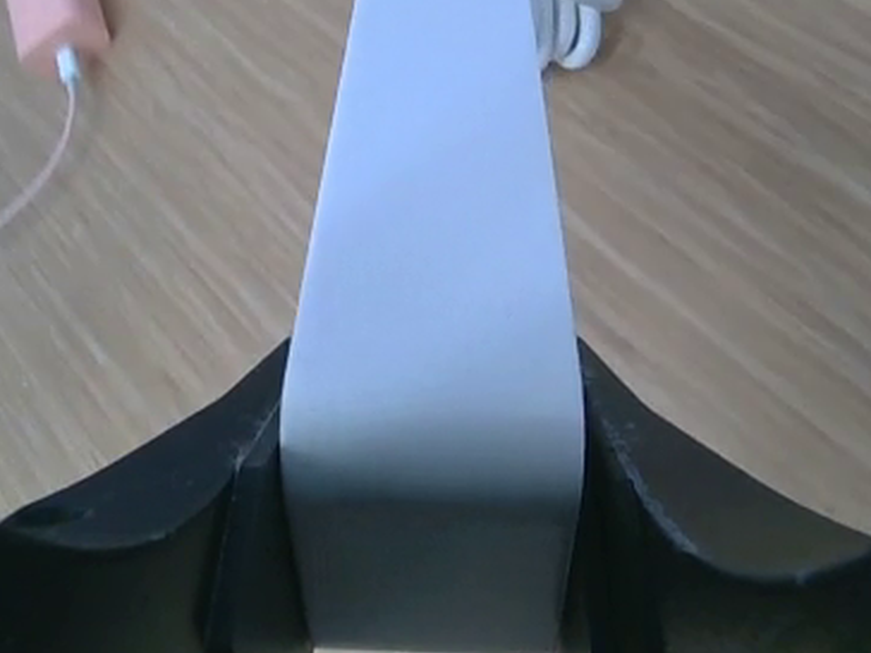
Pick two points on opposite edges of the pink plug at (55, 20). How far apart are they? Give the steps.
True span ≈ 4.2 cm
Endpoints: (14, 33), (99, 7)
Span in the image = √((99 − 14)² + (33 − 7)²) = 89 px
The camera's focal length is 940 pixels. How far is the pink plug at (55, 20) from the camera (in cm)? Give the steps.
Depth = focal length × true span ÷ span in the image = 940 × 4.2 ÷ 89 = 44.4 cm
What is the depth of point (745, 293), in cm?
29.8
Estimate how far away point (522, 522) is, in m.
0.095
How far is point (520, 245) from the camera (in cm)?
11.2
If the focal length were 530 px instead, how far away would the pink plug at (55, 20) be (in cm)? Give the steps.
Depth = focal length × true span ÷ span in the image = 530 × 4.2 ÷ 89 = 25.0 cm
